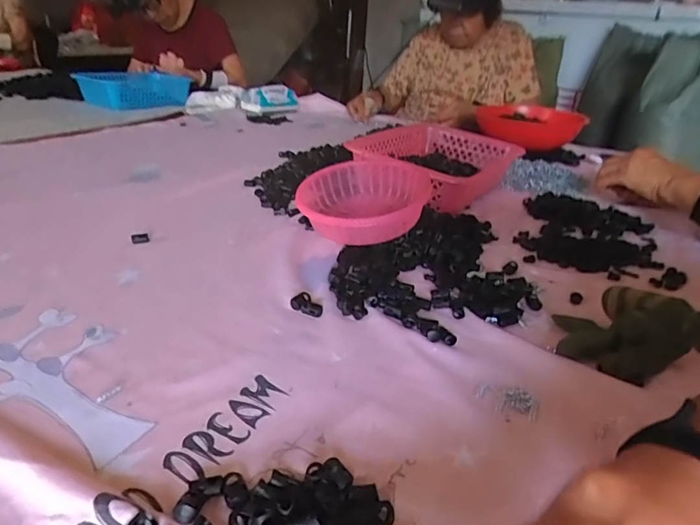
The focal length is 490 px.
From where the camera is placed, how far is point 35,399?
0.359m

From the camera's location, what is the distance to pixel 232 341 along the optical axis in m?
0.432

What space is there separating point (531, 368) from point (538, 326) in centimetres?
7.5

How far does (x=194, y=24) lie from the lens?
1.501 meters

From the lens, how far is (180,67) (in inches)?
62.54

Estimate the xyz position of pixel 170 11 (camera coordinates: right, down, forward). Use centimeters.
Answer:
(-55.0, -76.6, 151.2)

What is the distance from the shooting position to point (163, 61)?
163.2 cm

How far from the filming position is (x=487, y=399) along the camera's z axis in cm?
38.9

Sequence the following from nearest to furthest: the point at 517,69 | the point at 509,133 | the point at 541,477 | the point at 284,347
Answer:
the point at 541,477 → the point at 284,347 → the point at 509,133 → the point at 517,69

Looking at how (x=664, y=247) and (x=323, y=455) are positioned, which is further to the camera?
(x=664, y=247)

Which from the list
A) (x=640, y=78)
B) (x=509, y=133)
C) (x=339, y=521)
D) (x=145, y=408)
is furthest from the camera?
(x=640, y=78)

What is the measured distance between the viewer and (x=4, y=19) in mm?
1834

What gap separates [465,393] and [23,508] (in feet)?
0.987

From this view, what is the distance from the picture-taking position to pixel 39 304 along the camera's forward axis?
470 mm

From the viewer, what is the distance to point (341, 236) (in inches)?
23.43

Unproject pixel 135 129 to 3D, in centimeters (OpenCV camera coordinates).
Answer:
(-45.7, -28.4, 105.5)

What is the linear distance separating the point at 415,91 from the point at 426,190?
0.882 m

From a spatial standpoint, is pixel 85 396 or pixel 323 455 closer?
pixel 323 455

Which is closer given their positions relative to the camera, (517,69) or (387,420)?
(387,420)

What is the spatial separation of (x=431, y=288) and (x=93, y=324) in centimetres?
33.4

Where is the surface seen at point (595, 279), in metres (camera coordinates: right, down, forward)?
(0.288, 0.019, 0.580)

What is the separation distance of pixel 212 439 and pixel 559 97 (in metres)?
2.007

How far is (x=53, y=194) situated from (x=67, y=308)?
29.4 centimetres
